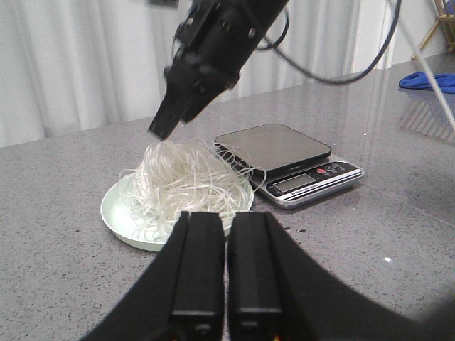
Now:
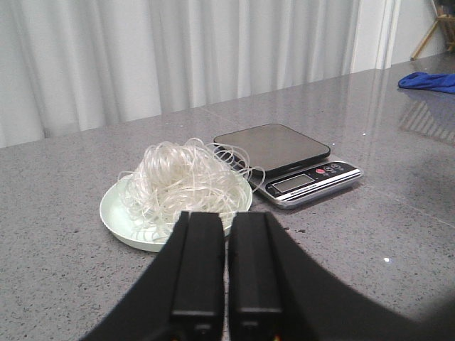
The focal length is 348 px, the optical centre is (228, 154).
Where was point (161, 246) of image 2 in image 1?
[161, 245]
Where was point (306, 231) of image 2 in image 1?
[307, 230]
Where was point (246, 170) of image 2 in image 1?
[247, 170]
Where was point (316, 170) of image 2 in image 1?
[317, 170]
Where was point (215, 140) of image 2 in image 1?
[215, 139]
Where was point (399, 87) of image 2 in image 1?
[400, 87]
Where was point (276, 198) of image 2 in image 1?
[277, 198]
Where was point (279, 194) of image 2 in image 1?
[280, 194]
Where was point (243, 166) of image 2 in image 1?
[244, 166]
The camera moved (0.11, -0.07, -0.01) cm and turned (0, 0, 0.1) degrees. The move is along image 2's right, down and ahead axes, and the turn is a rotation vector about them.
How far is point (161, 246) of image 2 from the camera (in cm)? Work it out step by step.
In image 1: (161, 245)
Lens distortion: small
Without the rotation = (161, 245) rotated by (0, 0, -0.1) degrees = (161, 245)
Parallax in y = 245 - 246 = -1 px, too small to triangulate
Estimated depth: about 34.5 cm
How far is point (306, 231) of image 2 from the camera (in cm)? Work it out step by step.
In image 1: (307, 230)
Lens distortion: small
Without the rotation = (307, 230) rotated by (0, 0, -0.1) degrees = (307, 230)
Parallax in x = 307 - 306 = 1 px, too small to triangulate
Estimated depth: about 39.2 cm
